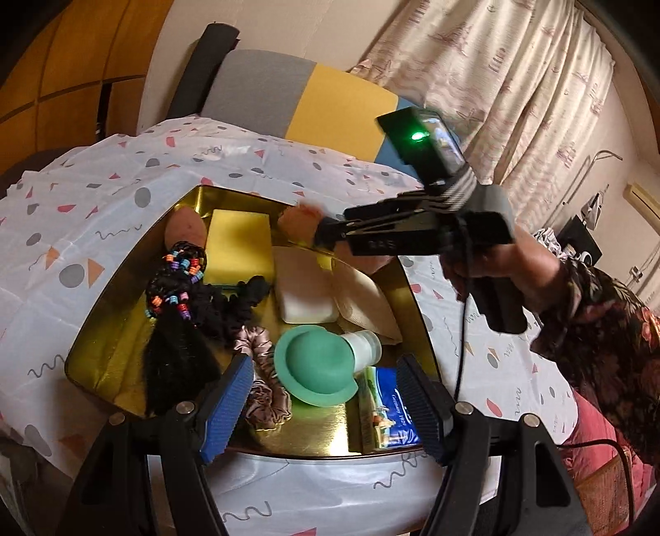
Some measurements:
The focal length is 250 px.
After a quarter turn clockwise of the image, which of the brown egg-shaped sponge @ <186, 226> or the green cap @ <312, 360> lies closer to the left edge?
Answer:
the green cap
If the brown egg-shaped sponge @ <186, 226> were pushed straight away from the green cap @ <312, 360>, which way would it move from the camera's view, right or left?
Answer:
left
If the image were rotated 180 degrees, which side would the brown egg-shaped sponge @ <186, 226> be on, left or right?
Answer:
right
